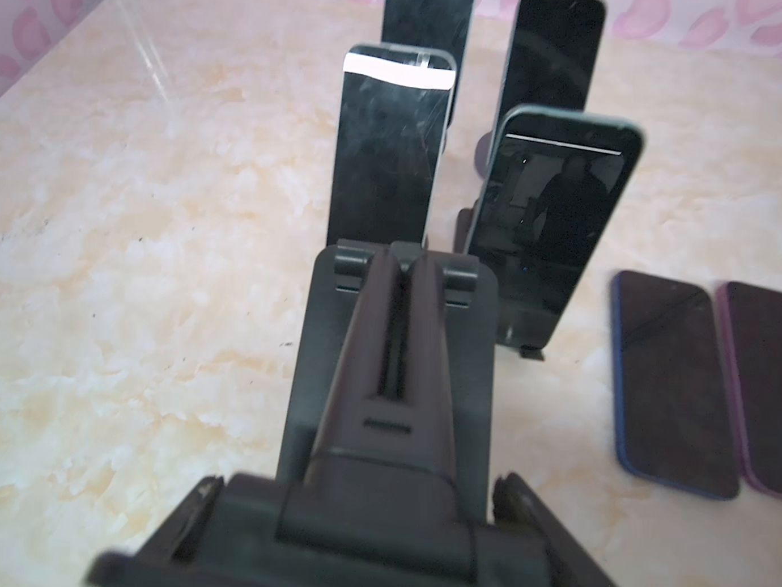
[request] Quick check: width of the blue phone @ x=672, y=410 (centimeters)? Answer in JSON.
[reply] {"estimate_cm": 7.8}
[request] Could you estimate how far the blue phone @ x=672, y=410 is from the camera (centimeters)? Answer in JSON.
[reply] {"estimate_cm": 26.1}
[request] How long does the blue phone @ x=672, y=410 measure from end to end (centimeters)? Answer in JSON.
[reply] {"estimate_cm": 14.6}
